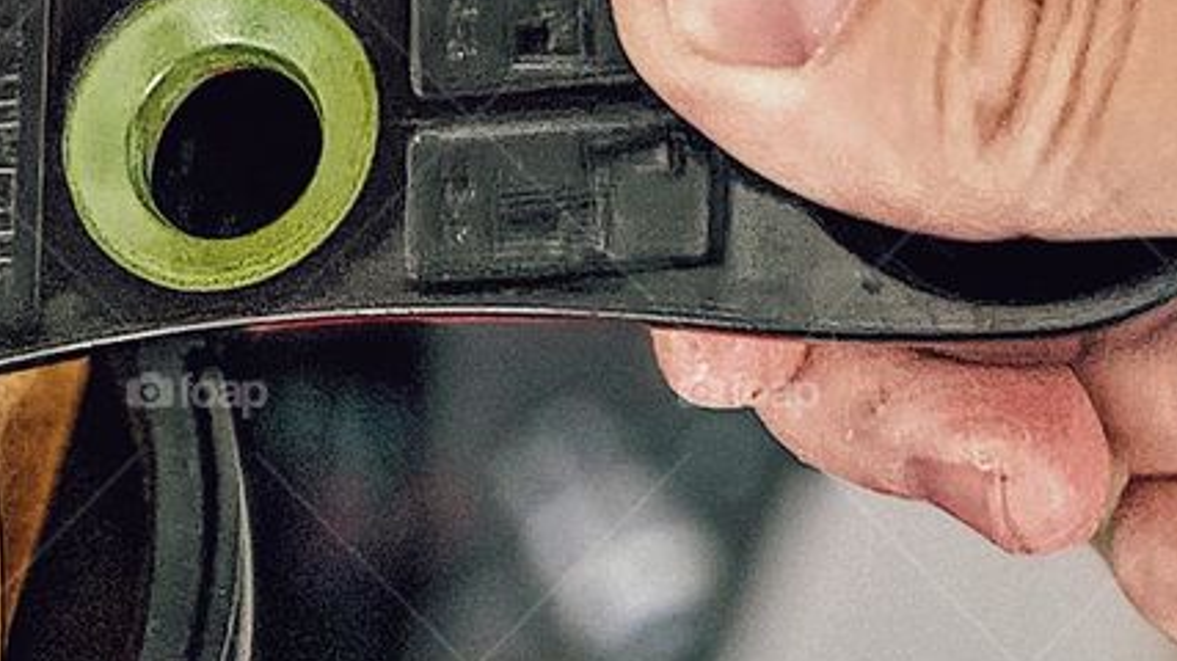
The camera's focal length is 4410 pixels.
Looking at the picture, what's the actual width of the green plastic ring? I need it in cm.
2.8 centimetres

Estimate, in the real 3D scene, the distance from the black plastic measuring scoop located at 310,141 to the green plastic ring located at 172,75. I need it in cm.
1.5 centimetres

